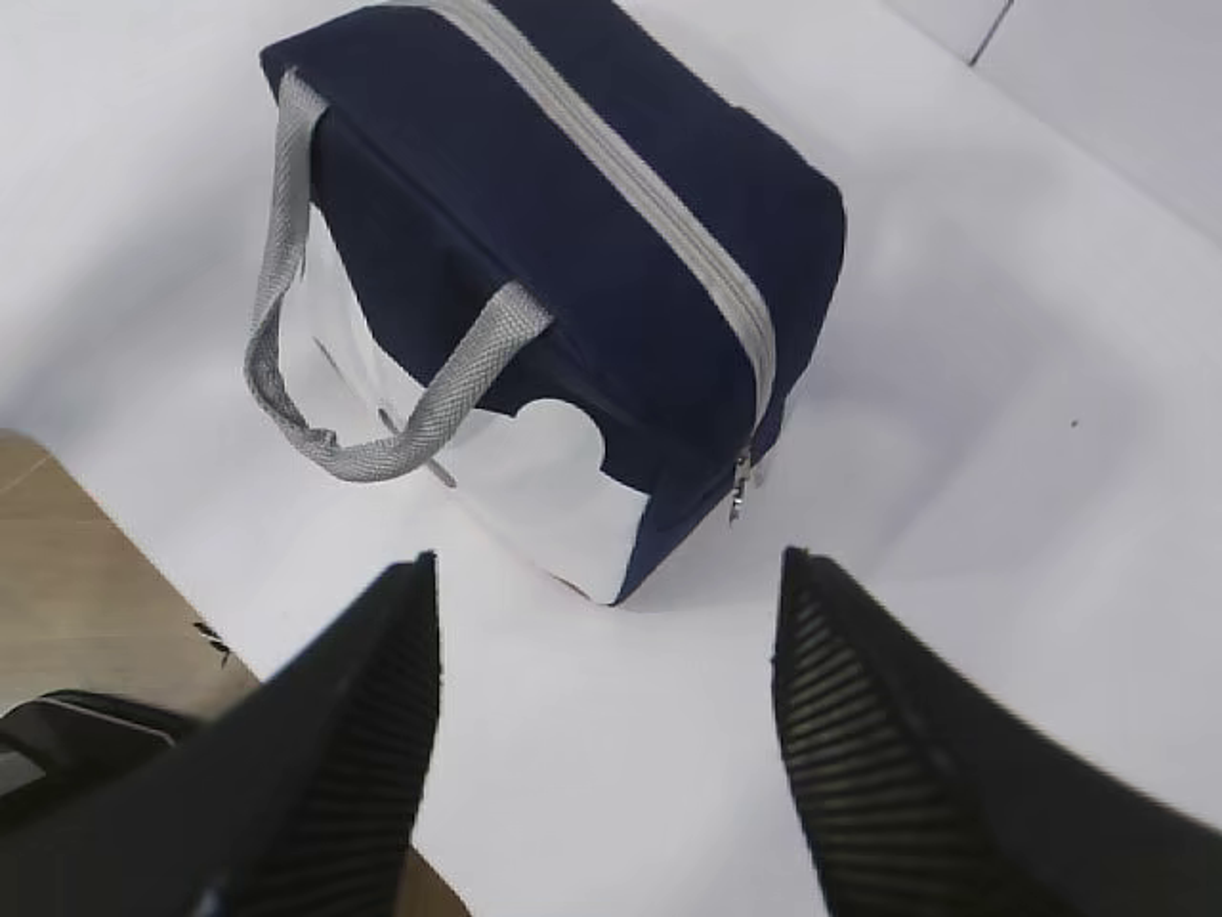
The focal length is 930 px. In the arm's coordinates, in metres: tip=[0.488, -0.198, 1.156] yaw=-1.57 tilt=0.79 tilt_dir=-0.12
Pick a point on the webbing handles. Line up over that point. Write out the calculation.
Webbing handles: pixel (438, 407)
Where the gripper would land: (506, 737)
Gap right in the picture ≈ -0.033 m
Gap up in the picture ≈ 0.100 m
Picture right, in the arm's axes = (cos(yaw), sin(yaw)) = (cos(-1.57), sin(-1.57)) = (0.001, -1.000)
Picture up, in the arm's axes = (-sin(yaw), cos(yaw)) = (1.000, 0.001)
Move = gap right × picture right + gap up × picture up = -0.033 × (0.001, -1.000) + 0.100 × (1.000, 0.001) = (0.100, 0.033) m
Target = tip + move = (0.488, -0.198) + (0.100, 0.033) = (0.588, -0.165) m
Distance to move = √(0.100² + 0.033²) = 0.105 m
Lined up to begin with (within 0.02 m)? 0.105 ≥ 0.02, so no
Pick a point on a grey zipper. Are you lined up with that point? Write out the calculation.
Grey zipper: pixel (631, 161)
Where the gripper would land: (506, 737)
Gap right in the picture ≈ 0.030 m
Gap up in the picture ≈ 0.178 m
Picture right, in the arm's axes = (cos(yaw), sin(yaw)) = (cos(-1.57), sin(-1.57)) = (0.001, -1.000)
Picture up, in the arm's axes = (-sin(yaw), cos(yaw)) = (1.000, 0.001)
Move = gap right × picture right + gap up × picture up = 0.030 × (0.001, -1.000) + 0.178 × (1.000, 0.001) = (0.178, -0.030) m
Target = tip + move = (0.488, -0.198) + (0.178, -0.030) = (0.666, -0.228) m
Distance to move = √(0.178² + (-0.030)²) = 0.181 m
Lined up (within 0.02 m)? 0.181 ≥ 0.02, so no
